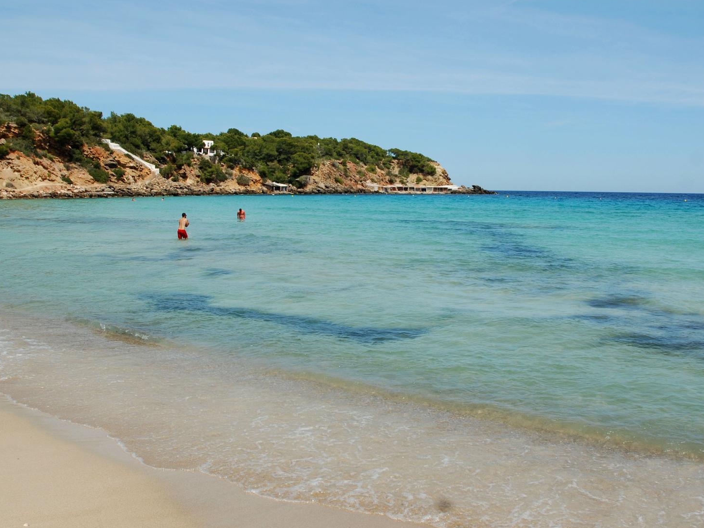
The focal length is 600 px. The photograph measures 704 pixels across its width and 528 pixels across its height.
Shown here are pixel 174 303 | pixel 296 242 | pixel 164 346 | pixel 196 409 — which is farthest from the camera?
pixel 296 242

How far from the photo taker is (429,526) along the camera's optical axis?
12.1ft

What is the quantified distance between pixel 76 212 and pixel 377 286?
3479cm

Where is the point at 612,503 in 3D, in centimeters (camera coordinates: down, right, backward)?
(161, 175, -395)

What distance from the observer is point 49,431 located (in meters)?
5.23

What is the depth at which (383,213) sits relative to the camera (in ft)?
176

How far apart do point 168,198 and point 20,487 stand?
74610mm

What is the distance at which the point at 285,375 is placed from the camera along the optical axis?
6.91 m

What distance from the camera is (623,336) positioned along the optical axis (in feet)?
28.6

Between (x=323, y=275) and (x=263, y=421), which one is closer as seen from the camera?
(x=263, y=421)

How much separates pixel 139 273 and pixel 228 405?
10.3 meters

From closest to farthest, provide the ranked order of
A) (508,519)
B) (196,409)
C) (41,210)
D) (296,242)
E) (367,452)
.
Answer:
1. (508,519)
2. (367,452)
3. (196,409)
4. (296,242)
5. (41,210)

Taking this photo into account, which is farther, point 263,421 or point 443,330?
point 443,330

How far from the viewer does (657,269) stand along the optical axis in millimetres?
16296

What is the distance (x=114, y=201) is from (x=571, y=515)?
216 feet

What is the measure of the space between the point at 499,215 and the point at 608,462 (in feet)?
159

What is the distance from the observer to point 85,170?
7293cm

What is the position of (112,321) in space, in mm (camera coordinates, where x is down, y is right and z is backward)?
(904, -3757, -9768)

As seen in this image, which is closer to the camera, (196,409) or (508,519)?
(508,519)

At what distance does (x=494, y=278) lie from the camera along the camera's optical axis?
14.5 m

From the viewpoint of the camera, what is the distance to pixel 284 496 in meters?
4.08

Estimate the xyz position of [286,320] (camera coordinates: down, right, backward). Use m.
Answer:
(0.91, -1.05, -9.85)

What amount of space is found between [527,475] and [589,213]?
56392 millimetres
